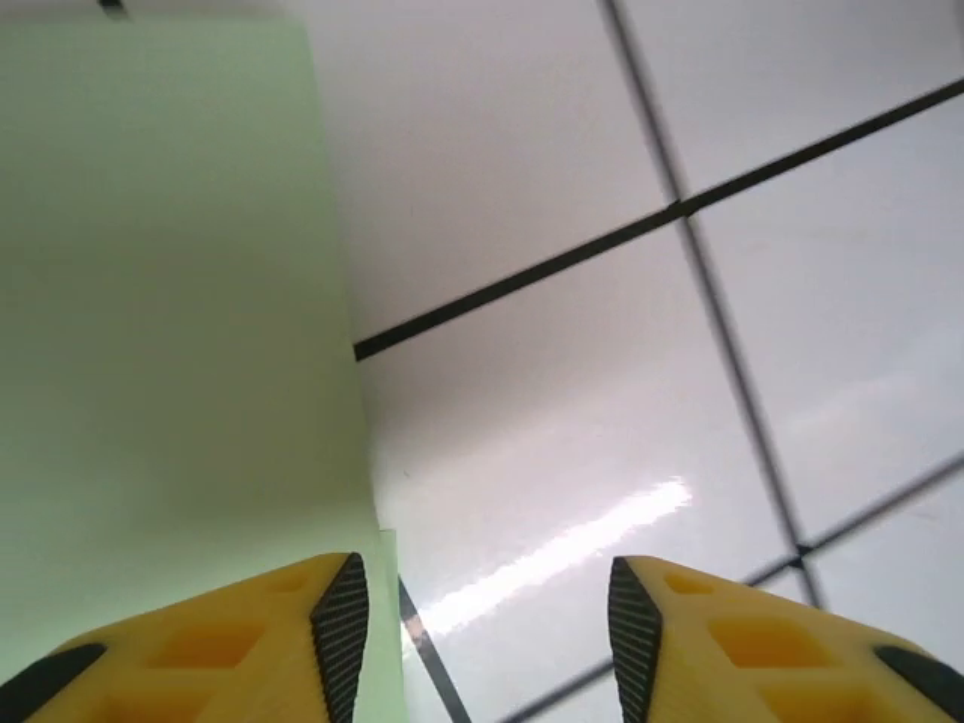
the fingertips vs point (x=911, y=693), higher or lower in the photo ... Higher.
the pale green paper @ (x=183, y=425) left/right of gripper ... Left.
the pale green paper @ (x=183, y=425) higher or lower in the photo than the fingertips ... Higher.
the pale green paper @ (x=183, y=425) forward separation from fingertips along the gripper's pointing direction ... 3.8 cm.
